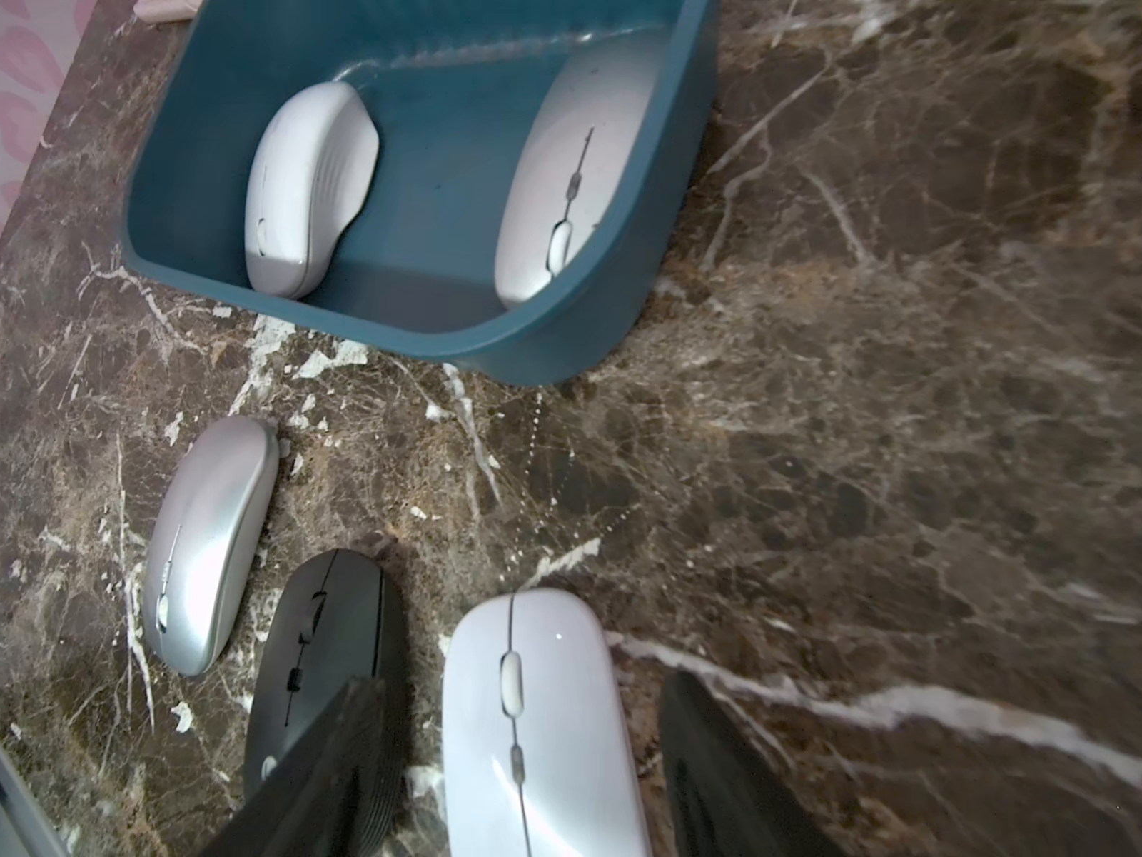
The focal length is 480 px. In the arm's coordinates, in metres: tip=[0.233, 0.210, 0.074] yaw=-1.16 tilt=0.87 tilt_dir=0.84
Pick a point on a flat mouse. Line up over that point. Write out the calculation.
Flat mouse: pixel (534, 741)
Where the gripper would land: (586, 672)
Gap right in the picture: about -0.015 m
Gap up in the picture: about -0.016 m
Picture right, in the arm's axes = (cos(yaw), sin(yaw)) = (cos(-1.16), sin(-1.16)) = (0.399, -0.917)
Picture up, in the arm's axes = (-sin(yaw), cos(yaw)) = (0.917, 0.399)
Move = gap right * picture right + gap up * picture up = -0.015 * (0.399, -0.917) + (-0.016) * (0.917, 0.399) = (-0.021, 0.007) m
New position = tip + move = (0.233, 0.210) + (-0.021, 0.007) = (0.212, 0.217) m
Distance to move = sqrt((-0.021)^2 + 0.007^2) = 0.022 m
Already lined up (within 0.02 m)? 0.022 >= 0.02, so no
